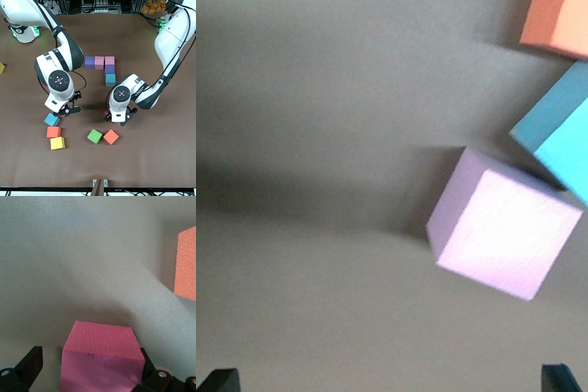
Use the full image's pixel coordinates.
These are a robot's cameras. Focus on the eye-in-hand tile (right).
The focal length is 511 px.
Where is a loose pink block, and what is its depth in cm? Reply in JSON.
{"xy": [501, 221], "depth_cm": 27.3}
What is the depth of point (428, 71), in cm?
30.8
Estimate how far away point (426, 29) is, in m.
0.30
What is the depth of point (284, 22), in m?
0.29
